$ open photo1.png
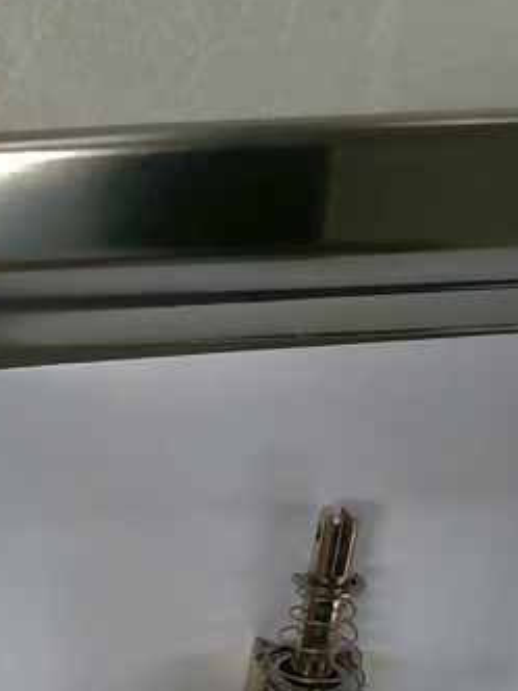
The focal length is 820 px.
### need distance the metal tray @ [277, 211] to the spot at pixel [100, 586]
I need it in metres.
0.062

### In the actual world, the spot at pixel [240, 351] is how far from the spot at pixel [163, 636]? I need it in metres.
0.042

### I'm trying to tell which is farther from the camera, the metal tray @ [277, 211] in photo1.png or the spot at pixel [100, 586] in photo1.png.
spot at pixel [100, 586] in photo1.png

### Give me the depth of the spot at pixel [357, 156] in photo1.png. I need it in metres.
0.074

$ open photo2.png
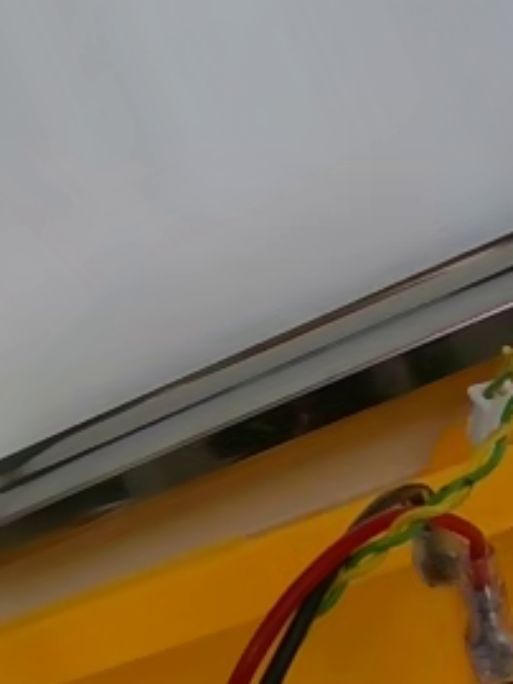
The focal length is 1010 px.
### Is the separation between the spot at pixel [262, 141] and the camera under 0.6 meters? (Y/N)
Y

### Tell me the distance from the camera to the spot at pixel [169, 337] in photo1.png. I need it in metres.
0.103

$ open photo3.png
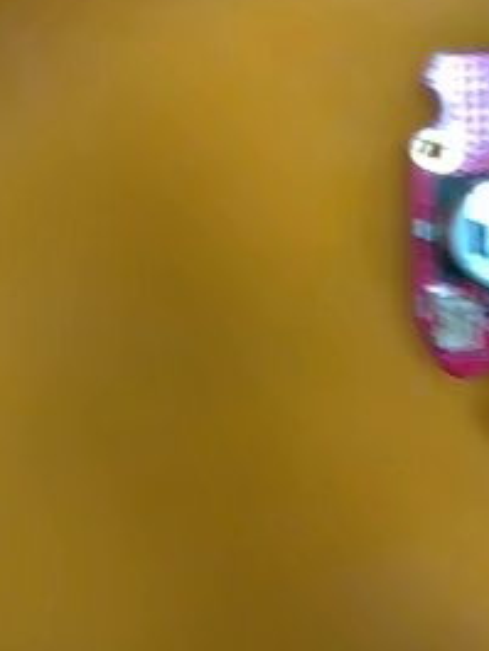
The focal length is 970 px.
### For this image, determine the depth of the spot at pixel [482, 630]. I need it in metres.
0.191

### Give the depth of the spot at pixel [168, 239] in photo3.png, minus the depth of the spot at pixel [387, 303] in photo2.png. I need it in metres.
-0.088

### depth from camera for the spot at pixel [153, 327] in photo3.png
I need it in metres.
0.171

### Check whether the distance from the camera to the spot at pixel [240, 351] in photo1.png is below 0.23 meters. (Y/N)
Y

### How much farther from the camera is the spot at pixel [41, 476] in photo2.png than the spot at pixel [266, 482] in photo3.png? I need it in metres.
0.079

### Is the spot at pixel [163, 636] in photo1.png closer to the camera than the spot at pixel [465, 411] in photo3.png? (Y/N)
Y

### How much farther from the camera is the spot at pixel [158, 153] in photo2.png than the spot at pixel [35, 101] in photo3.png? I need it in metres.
0.101

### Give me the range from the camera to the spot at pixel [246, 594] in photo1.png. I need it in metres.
0.111

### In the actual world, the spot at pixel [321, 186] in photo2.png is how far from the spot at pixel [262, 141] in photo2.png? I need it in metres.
0.018

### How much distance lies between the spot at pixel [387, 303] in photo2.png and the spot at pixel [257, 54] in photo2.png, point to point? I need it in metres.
0.068

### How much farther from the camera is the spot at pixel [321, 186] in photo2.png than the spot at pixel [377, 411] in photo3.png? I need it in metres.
0.083

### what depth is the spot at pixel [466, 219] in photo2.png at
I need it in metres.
0.256

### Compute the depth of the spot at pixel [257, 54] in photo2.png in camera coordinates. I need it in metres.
0.255

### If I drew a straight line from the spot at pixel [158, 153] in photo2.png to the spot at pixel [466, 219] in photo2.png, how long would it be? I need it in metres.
0.078

